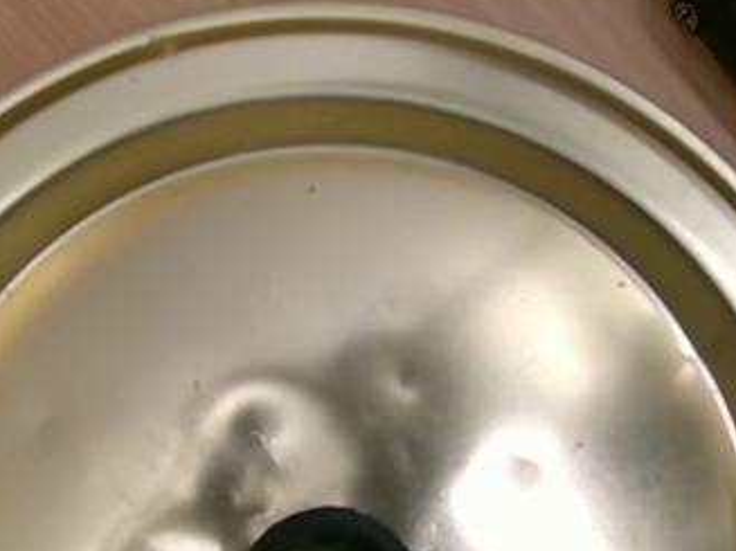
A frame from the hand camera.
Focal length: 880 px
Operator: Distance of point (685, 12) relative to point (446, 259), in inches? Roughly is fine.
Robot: 6
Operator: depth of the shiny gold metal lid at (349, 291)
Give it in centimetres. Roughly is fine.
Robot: 14
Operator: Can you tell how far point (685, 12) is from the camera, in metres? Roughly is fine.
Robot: 0.24
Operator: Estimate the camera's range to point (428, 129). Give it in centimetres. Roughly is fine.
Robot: 14
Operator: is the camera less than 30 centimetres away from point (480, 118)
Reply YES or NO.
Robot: YES
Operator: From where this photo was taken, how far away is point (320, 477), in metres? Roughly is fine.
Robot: 0.14
